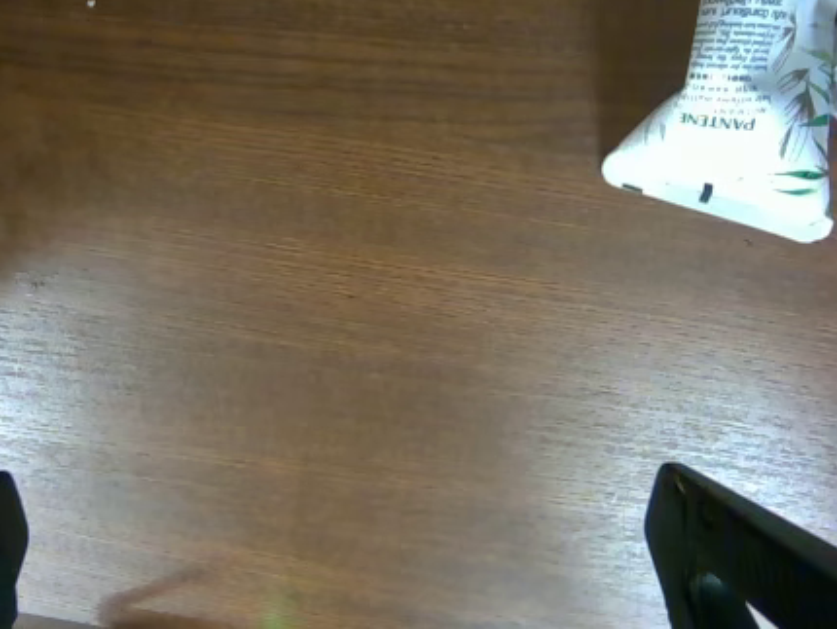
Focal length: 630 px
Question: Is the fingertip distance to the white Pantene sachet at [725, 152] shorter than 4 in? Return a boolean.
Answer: false

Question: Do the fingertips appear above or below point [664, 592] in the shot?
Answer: above

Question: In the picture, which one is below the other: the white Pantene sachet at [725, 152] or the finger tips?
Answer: the finger tips

